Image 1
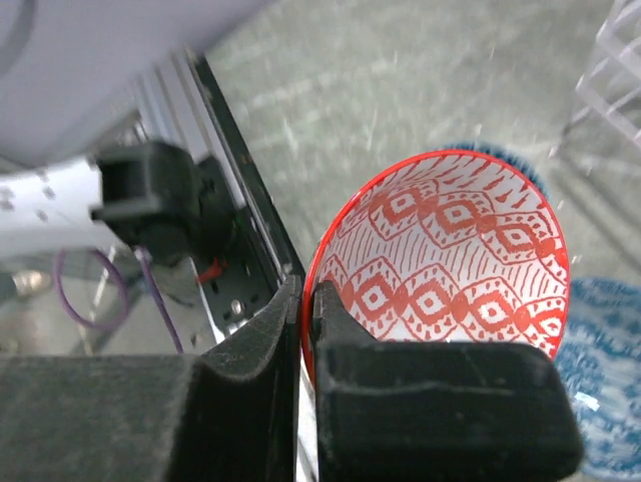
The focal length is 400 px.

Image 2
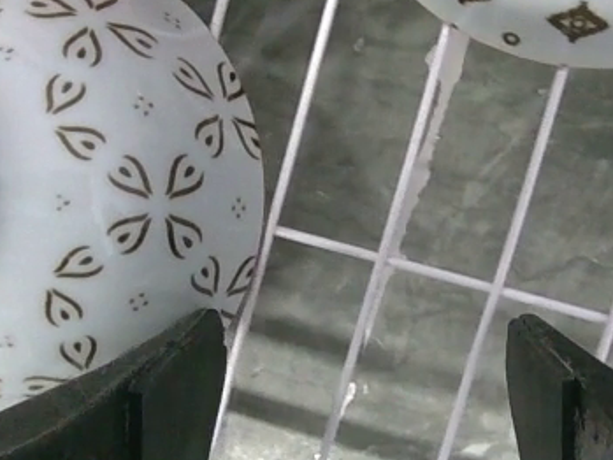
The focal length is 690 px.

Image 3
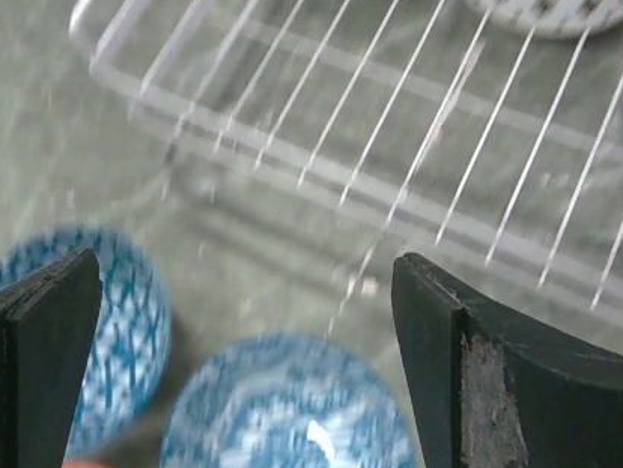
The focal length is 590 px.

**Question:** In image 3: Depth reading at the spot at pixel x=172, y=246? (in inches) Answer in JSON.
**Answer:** {"estimate_in": 14.5}

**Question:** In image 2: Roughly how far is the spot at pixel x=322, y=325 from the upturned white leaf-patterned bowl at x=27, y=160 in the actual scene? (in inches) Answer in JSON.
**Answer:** {"estimate_in": 4.1}

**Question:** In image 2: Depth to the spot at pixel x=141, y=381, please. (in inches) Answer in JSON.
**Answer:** {"estimate_in": 4.1}

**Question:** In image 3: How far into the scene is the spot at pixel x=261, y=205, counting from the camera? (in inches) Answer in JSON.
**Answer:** {"estimate_in": 14.6}

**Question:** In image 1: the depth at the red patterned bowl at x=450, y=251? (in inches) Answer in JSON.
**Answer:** {"estimate_in": 7.4}

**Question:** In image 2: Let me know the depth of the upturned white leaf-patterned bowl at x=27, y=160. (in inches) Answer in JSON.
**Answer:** {"estimate_in": 4.8}

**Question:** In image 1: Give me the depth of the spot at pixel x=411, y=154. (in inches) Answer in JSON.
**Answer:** {"estimate_in": 15.1}

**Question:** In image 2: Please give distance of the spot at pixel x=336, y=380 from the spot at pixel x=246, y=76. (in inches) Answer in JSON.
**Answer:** {"estimate_in": 3.7}

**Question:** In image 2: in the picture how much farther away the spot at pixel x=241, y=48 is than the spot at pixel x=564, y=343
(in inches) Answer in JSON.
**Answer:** {"estimate_in": 3.6}

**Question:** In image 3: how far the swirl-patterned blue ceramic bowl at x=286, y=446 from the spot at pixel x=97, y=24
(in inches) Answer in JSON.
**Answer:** {"estimate_in": 12.6}

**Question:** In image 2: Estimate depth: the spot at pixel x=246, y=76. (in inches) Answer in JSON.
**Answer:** {"estimate_in": 8.1}

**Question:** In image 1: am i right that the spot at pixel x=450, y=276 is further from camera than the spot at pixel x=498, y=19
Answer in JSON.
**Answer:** {"estimate": false}

